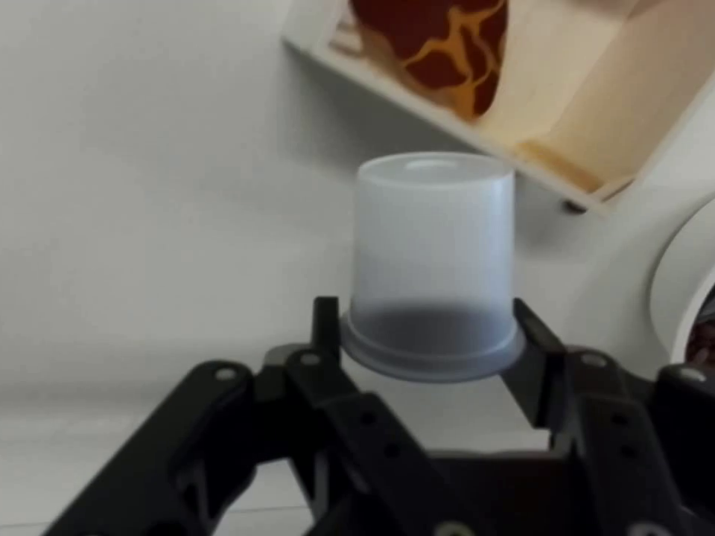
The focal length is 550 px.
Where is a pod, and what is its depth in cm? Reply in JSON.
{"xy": [433, 238], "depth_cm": 13.7}
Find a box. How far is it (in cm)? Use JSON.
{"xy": [647, 83], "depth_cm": 20.6}
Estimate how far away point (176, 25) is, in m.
0.201
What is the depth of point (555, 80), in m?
0.235
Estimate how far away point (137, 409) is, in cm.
27.4
